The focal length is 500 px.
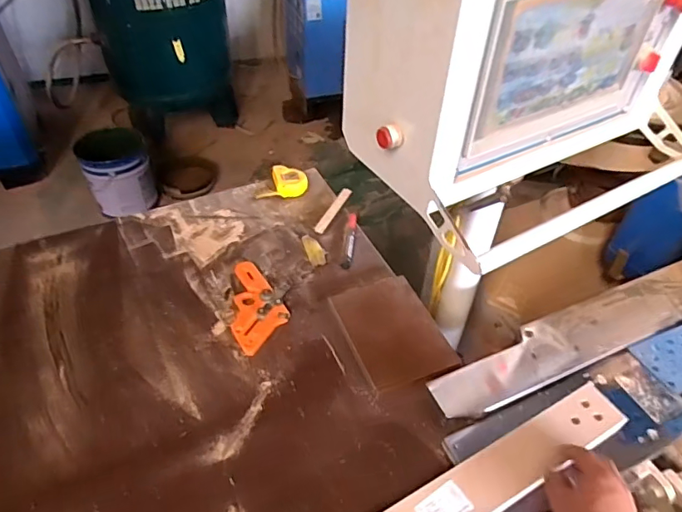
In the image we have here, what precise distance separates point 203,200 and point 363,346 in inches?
18.63

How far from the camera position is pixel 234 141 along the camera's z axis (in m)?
2.51

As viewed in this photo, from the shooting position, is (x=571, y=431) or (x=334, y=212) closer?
(x=571, y=431)

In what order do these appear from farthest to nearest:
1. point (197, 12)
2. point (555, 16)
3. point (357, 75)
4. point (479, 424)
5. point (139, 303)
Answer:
point (197, 12) → point (139, 303) → point (479, 424) → point (357, 75) → point (555, 16)

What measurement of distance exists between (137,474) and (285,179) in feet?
1.99

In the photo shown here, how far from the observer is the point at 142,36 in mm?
2250

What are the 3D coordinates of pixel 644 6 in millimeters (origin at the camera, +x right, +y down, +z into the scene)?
(346, -285, 568)

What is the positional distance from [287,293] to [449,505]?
1.332ft

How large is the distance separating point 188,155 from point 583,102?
211.5 cm

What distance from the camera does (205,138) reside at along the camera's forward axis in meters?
2.52

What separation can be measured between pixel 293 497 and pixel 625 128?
0.69 m

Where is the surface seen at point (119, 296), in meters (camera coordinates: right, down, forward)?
(-0.372, 0.068, 0.835)

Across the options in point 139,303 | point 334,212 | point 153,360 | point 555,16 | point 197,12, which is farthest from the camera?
point 197,12

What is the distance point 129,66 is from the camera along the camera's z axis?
2.29 m

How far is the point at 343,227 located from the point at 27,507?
626 mm

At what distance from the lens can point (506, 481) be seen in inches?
23.77

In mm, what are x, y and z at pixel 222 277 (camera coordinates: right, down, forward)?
(-206, 37, 866)

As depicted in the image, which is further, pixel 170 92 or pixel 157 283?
pixel 170 92

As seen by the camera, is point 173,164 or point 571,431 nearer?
point 571,431

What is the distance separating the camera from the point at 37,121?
7.882ft

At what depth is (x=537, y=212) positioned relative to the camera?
147.2 cm

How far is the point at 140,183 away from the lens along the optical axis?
83.24 inches

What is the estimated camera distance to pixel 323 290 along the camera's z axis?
84.7 centimetres
